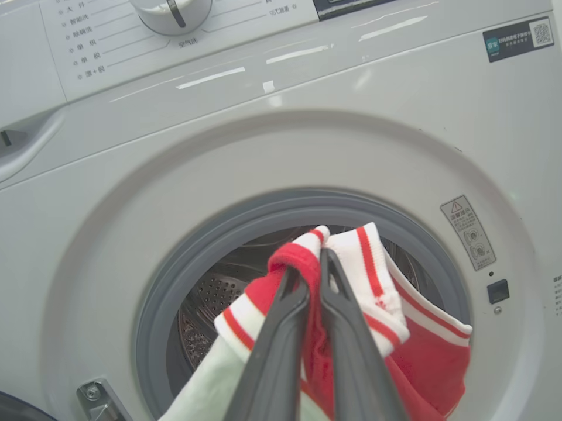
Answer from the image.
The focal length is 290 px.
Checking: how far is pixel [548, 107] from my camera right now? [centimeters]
22.6
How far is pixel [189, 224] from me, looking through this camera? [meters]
0.246
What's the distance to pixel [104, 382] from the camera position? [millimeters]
265
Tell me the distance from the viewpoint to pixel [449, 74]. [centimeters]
22.2
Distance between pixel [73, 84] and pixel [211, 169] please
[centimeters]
11.1
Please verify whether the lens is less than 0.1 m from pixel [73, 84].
No.
